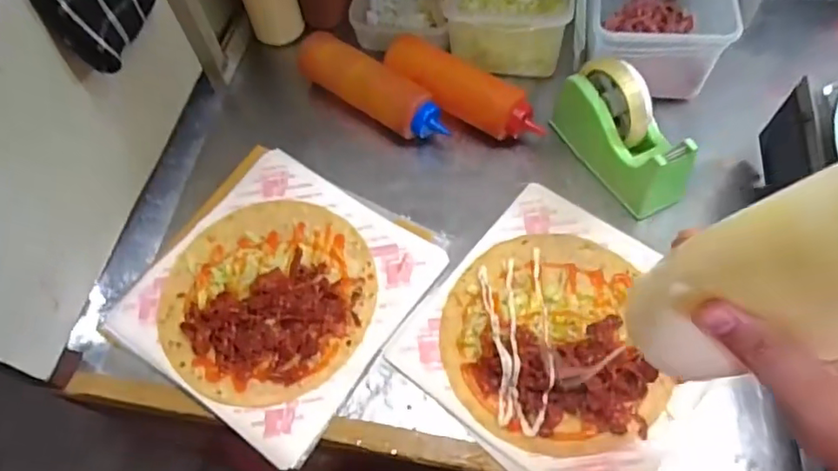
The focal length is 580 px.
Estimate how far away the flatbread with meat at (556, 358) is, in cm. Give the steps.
Edges: (449, 382), (674, 382)
Actual span ≈ 20.9 cm
Span in the image = 674 - 449 = 225 px
Distance = focal length * actual span / span in the image = 580 * 20.9 / 225 = 53.9 cm
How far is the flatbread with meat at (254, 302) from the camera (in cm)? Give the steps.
Edges: (158, 302), (376, 302)
Actual span ≈ 21.7 cm
Span in the image = 376 - 158 = 218 px
Distance = focal length * actual span / span in the image = 580 * 21.7 / 218 = 57.7 cm
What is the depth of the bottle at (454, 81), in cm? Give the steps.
Edges: (387, 47), (544, 131)
Actual span ≈ 20.7 cm
Span in the image = sqrt((544 - 387)^2 + (131 - 47)^2) = 178 px
Distance = focal length * actual span / span in the image = 580 * 20.7 / 178 = 67.4 cm
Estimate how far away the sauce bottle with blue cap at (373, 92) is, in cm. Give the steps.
Edges: (301, 43), (448, 133)
Actual span ≈ 20.2 cm
Span in the image = sqrt((448 - 301)^2 + (133 - 43)^2) = 172 px
Distance = focal length * actual span / span in the image = 580 * 20.2 / 172 = 68.1 cm
